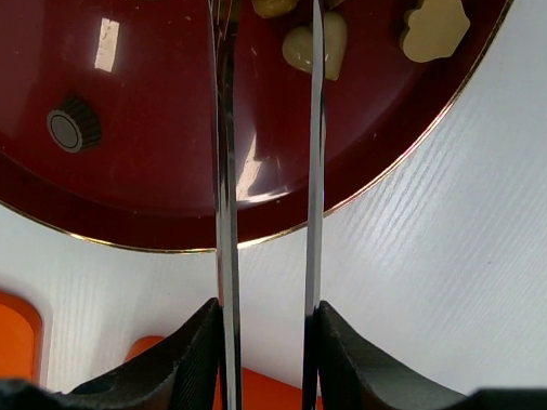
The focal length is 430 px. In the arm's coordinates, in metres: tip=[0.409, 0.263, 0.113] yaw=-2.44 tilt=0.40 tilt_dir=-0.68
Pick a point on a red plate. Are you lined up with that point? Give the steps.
Red plate: at (8, 55)
Going straight down, the gripper lands at: (282, 224)
Error right in the image ≈ -0.133 m
Error up in the image ≈ 0.075 m
Image right, in the arm's axes = (cos(yaw), sin(yaw)) = (cos(-2.44), sin(-2.44)) = (-0.764, -0.645)
Image up, in the arm's axes = (-sin(yaw), cos(yaw)) = (0.645, -0.764)
Move = error right × image right + error up × image up = -0.133 × (-0.764, -0.645) + 0.075 × (0.645, -0.764) = (0.150, 0.028) m
New position = tip + move = (0.409, 0.263) + (0.150, 0.028) = (0.559, 0.291) m
Distance to move = √(0.150² + 0.028²) = 0.153 m
Lined up (within 0.02 m)? 0.153 ≥ 0.02, so no
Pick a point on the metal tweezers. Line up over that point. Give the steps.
Metal tweezers: at (315, 196)
Going straight down, the gripper lands at: (282, 224)
Error right in the image ≈ 0.016 m
Error up in the image ≈ 0.014 m
Image right, in the arm's axes = (cos(yaw), sin(yaw)) = (cos(-2.44), sin(-2.44)) = (-0.764, -0.645)
Image up, in the arm's axes = (-sin(yaw), cos(yaw)) = (0.645, -0.764)
Move = error right × image right + error up × image up = 0.016 × (-0.764, -0.645) + 0.014 × (0.645, -0.764) = (-0.003, -0.021) m
New position = tip + move = (0.409, 0.263) + (-0.003, -0.021) = (0.406, 0.242) m
Distance to move = √((-0.003)² + (-0.021)²) = 0.021 m
Already lined up (within 0.02 m)? 0.021 ≥ 0.02, so no
